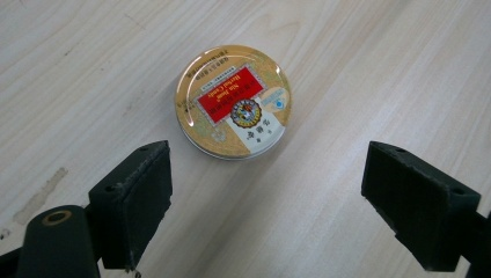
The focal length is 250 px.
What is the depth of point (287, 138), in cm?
17.1
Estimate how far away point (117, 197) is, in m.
0.062
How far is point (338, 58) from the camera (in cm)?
18.6
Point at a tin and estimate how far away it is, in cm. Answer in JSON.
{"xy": [233, 102], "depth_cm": 14.8}
